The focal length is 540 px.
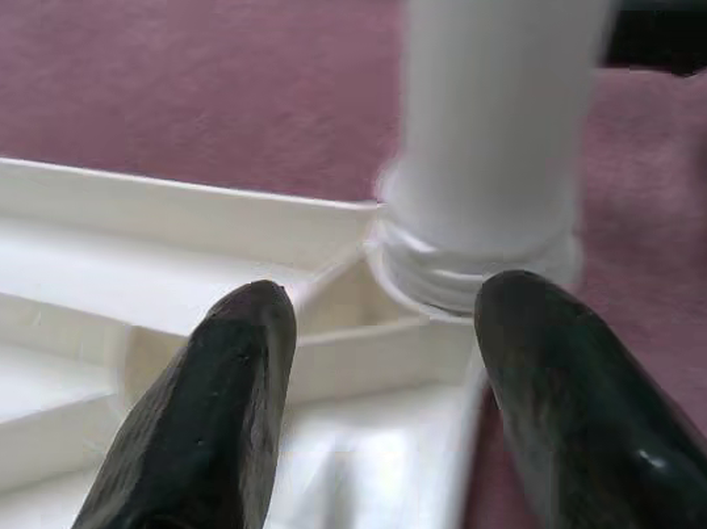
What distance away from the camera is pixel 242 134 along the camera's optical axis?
0.842 feet

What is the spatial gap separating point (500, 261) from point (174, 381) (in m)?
0.098

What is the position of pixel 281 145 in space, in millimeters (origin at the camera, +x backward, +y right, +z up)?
(-247, -33, 56)

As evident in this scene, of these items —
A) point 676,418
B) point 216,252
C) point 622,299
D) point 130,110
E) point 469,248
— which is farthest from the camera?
point 130,110

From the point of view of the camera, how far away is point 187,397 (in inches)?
2.40

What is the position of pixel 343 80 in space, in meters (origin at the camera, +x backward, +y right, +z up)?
(-0.276, -0.005, 0.096)

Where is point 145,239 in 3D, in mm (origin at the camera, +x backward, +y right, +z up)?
(-234, -93, 11)

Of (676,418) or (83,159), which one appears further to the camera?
(83,159)

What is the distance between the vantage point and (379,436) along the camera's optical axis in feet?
0.488

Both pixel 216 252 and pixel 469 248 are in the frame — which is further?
pixel 216 252

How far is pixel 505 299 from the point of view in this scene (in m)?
0.091

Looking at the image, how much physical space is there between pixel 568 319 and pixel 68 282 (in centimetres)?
20.6

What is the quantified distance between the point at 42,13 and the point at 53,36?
1.86 inches

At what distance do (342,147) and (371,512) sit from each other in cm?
15.5

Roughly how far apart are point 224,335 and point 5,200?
214 millimetres

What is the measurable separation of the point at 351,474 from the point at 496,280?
77 mm

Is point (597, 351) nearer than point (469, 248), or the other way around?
point (597, 351)

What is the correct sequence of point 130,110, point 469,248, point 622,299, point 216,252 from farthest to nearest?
point 130,110 → point 216,252 → point 622,299 → point 469,248

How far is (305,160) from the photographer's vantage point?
0.773ft

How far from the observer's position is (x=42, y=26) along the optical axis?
370 mm

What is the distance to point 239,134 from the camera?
0.842 feet

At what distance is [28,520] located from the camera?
15.0cm

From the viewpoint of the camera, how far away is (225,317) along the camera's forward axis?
76 mm
